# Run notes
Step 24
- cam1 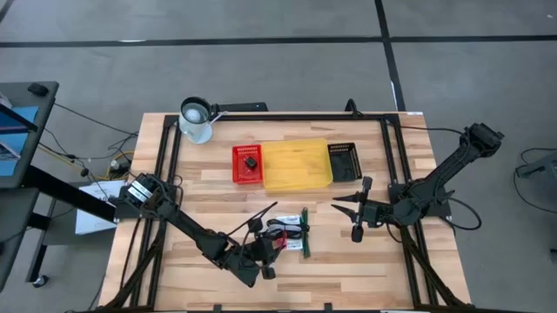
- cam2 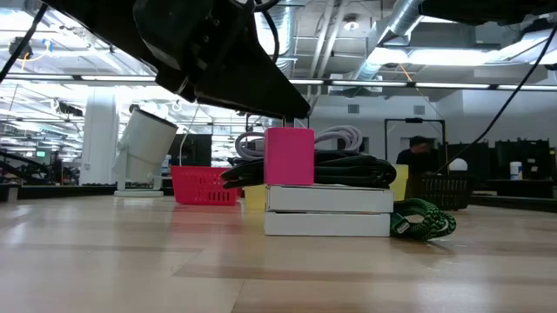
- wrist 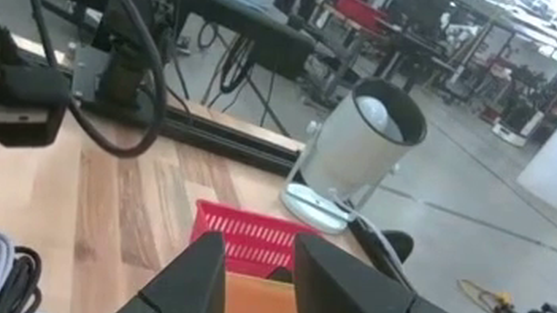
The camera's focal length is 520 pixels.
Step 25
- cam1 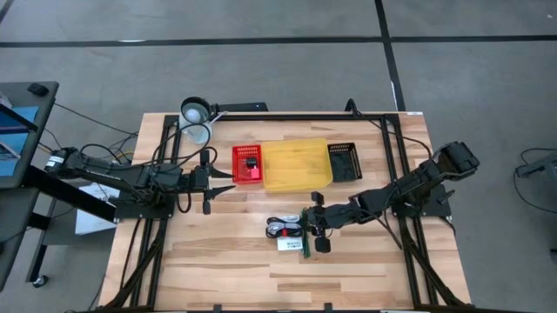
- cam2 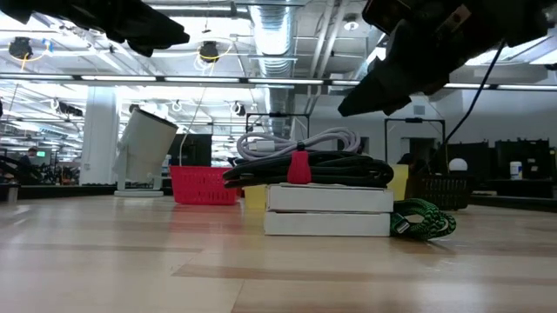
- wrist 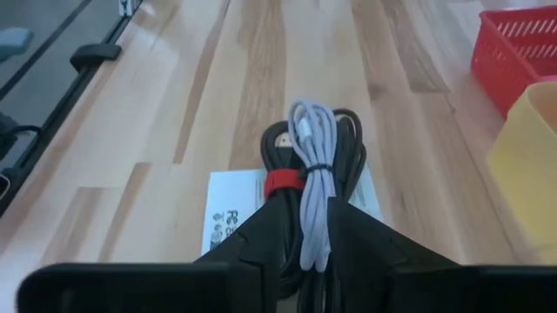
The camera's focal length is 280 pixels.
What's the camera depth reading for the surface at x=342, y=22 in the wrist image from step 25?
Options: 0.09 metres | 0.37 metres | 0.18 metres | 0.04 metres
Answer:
0.37 metres
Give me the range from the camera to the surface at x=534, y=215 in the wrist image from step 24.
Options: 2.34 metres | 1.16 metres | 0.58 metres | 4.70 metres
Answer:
4.70 metres
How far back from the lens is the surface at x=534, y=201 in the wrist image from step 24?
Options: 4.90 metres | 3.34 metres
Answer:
4.90 metres
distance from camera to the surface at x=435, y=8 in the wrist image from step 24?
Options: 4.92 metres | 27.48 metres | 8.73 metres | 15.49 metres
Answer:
4.92 metres
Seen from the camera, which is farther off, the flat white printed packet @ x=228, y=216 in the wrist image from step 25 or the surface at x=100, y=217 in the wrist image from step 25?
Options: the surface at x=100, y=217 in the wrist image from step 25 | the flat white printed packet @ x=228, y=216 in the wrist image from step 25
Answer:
the surface at x=100, y=217 in the wrist image from step 25
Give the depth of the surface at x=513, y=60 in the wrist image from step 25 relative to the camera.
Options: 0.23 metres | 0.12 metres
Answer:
0.23 metres
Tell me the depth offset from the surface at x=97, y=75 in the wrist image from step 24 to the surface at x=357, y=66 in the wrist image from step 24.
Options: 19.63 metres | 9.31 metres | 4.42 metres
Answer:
4.42 metres
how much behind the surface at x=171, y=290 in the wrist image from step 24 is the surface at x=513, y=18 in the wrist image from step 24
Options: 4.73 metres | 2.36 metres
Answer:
4.73 metres
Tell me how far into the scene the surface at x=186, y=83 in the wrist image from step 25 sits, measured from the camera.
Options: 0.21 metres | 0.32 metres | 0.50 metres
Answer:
0.32 metres
